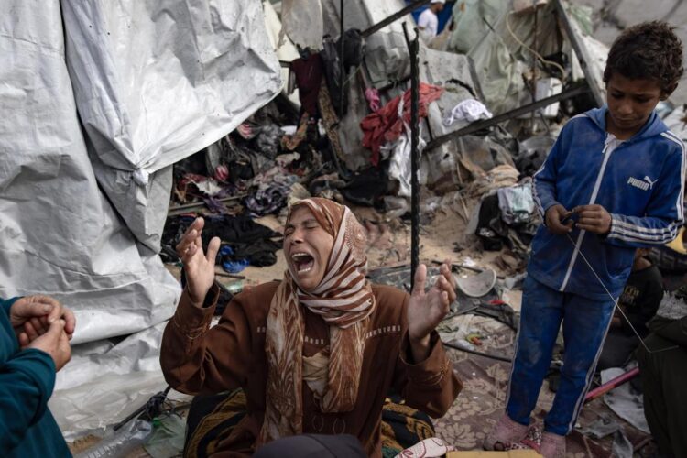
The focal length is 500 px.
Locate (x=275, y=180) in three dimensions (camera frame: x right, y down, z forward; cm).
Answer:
(-104, -73, 766)

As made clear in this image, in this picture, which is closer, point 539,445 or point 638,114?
point 638,114

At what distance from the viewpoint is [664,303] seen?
284cm

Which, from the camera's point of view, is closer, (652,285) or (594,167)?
(594,167)

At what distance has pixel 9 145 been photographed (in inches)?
105

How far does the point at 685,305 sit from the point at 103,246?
3.42 meters

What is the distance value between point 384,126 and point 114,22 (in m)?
4.65

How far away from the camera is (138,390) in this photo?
316 cm

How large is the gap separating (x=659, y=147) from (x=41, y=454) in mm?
2626

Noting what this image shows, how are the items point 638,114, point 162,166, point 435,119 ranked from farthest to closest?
1. point 435,119
2. point 162,166
3. point 638,114

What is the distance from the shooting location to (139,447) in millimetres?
2832

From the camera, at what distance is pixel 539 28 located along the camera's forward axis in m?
9.12

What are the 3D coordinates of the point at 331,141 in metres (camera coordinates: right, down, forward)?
(-0.21, -1.47, 8.46)

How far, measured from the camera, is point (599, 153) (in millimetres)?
2309

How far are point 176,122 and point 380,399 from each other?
7.98 feet

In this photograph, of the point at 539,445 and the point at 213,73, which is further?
the point at 213,73

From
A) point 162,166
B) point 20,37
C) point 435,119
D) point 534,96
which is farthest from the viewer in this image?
point 534,96

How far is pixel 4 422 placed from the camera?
121 centimetres

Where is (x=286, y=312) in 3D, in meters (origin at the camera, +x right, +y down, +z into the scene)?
(-0.21, 0.31, 1.85)

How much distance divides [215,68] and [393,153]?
3.68 meters

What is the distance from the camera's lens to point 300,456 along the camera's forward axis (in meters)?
1.02

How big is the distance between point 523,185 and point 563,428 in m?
3.86

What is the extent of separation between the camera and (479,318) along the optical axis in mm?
4410
